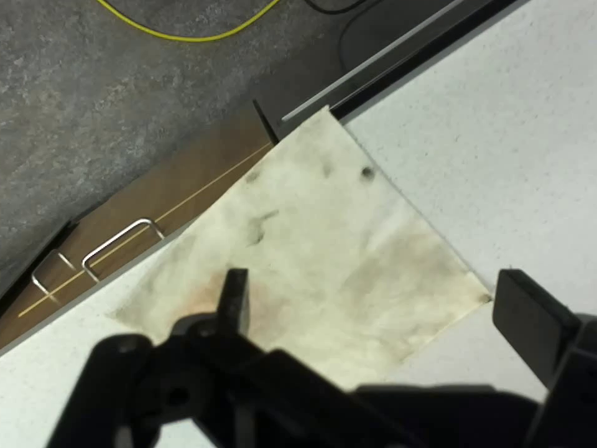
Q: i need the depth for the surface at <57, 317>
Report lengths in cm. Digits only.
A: 46.6
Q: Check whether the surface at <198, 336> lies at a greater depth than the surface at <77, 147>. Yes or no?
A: no
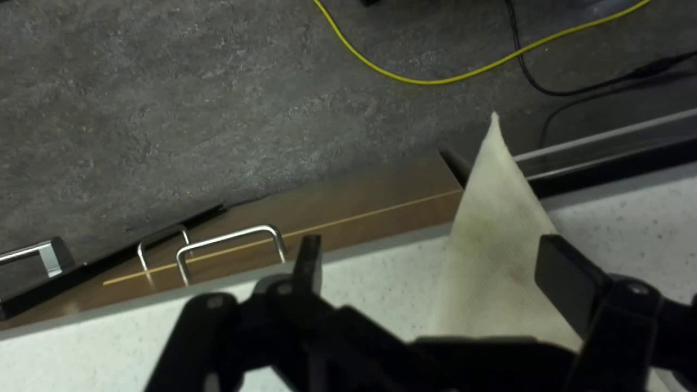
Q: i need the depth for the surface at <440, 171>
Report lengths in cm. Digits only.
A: 57.7
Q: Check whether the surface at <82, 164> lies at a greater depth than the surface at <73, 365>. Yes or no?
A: yes
